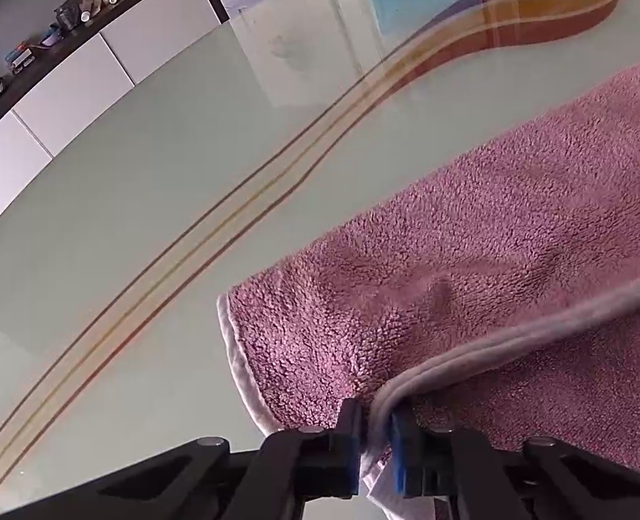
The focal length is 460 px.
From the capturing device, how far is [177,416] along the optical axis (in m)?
0.21

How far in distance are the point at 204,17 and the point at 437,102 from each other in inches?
56.94

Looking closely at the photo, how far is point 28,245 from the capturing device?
1.265 ft

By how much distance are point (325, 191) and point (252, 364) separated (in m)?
0.12

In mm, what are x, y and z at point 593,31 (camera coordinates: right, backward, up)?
(200, -285, 182)

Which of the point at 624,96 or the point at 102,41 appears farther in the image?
the point at 102,41

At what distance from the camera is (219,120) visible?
36.7 centimetres

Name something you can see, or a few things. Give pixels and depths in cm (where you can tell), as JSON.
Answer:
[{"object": "towel", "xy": [590, 268], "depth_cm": 16.2}, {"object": "glass table", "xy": [186, 168]}]

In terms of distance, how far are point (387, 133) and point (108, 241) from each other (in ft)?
0.69

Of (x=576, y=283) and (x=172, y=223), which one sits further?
(x=172, y=223)

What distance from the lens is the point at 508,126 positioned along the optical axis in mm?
250

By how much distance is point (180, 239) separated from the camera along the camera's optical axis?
0.29 meters

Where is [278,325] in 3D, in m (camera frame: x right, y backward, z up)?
(-0.017, -0.186, -0.026)

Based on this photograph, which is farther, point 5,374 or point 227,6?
point 227,6

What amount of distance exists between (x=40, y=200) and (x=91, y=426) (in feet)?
0.99

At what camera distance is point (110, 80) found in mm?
1390

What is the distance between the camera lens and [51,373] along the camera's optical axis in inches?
10.59

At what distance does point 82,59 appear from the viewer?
1299mm
